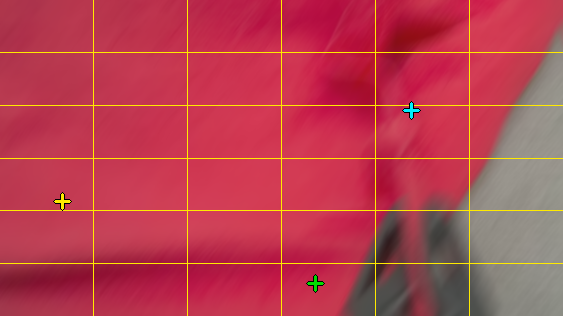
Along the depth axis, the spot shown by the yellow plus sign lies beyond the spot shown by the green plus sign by 4.3cm.
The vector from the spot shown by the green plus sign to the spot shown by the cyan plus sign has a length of 6.6cm.
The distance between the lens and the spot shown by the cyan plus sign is 16.2cm.
